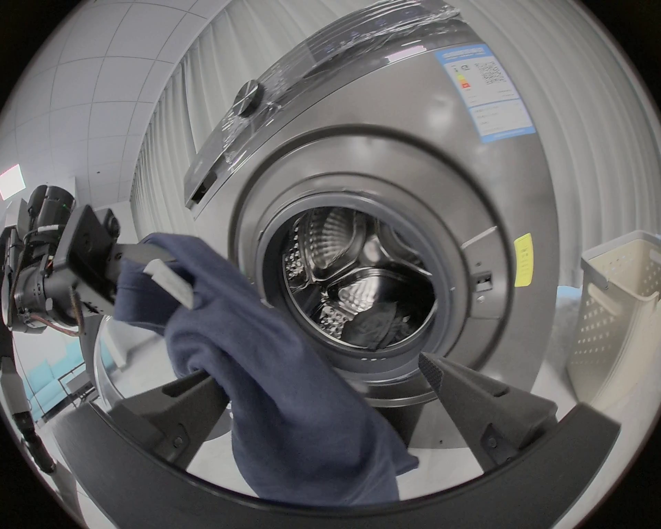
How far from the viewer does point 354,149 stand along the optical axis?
0.18 metres

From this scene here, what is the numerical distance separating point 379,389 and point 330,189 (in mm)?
334

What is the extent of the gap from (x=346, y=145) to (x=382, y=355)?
34.3cm

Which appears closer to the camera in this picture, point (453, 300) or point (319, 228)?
point (453, 300)

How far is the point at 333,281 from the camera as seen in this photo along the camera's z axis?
0.60m

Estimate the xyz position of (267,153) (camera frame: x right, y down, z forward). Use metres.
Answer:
(-0.089, -0.153, 0.215)

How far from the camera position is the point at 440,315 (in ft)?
0.63

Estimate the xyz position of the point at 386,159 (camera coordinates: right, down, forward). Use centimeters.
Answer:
(5.7, -10.9, 16.7)

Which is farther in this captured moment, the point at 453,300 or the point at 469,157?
the point at 453,300

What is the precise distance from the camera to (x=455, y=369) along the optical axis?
0.07m

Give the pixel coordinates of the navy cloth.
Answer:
(289, 386)

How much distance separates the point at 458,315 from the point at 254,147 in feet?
1.15

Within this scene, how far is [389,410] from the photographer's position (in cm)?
27.4

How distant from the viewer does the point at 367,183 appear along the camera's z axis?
7.34 inches

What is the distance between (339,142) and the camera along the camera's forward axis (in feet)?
0.59

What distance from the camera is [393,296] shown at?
52.4 cm

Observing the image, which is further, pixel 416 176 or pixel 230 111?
pixel 230 111

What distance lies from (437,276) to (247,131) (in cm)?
31.8
